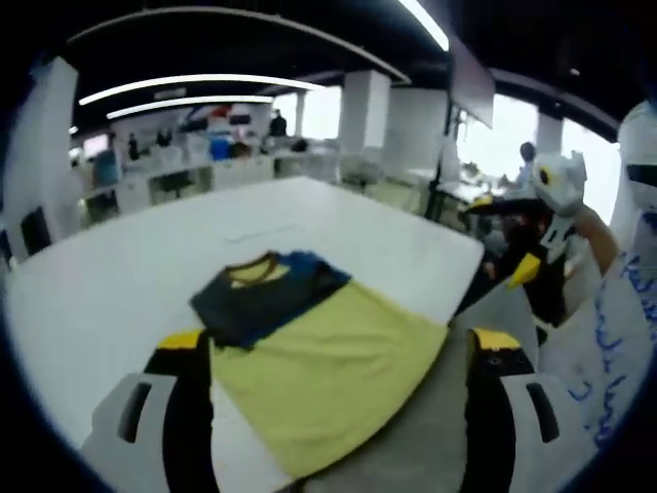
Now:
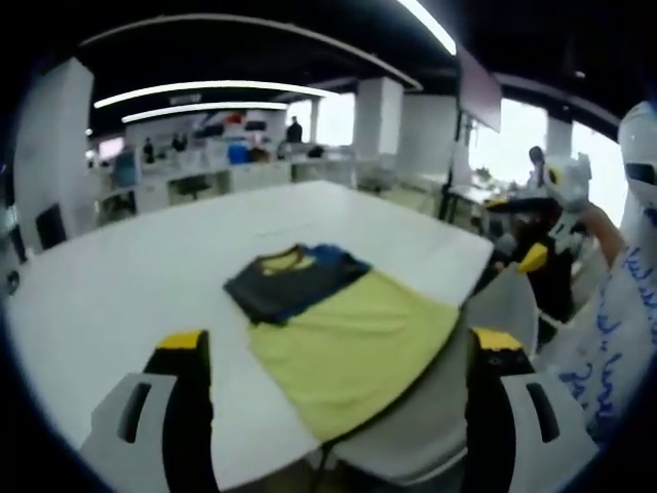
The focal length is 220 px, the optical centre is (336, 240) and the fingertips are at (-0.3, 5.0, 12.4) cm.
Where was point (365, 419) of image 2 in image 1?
[341, 456]
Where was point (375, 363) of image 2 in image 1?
[351, 394]
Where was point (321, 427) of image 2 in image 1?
[292, 464]
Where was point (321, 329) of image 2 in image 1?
[292, 353]
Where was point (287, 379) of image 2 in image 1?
[255, 412]
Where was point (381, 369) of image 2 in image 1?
[358, 401]
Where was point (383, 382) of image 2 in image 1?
[360, 416]
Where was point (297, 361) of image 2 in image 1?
[265, 391]
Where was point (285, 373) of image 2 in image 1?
[252, 405]
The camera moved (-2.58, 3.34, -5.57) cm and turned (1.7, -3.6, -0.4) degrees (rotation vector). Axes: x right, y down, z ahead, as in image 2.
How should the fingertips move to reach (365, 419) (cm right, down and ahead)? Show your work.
Match in image 1: (341, 456)
Lens distortion: too large to triangulate
Estimated depth ≈ 21.3 cm
Right of the camera ≈ 3.9 cm
Down from the camera ≈ 23.4 cm
From the fingertips = (right, down, depth) − fingertips = (3.9, 23.4, 21.3) − (-0.3, 5.0, 12.4) = (4.2, 18.4, 8.9) cm
Between the fingers? no
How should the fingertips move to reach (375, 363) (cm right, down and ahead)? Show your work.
Match in image 1: (351, 394)
Lens distortion: too large to triangulate
Estimated depth ≈ 30.4 cm
Right of the camera ≈ 6.2 cm
Down from the camera ≈ 19.4 cm
From the fingertips = (right, down, depth) − fingertips = (6.2, 19.4, 30.4) − (-0.3, 5.0, 12.4) = (6.5, 14.4, 18.0) cm
Between the fingers? no
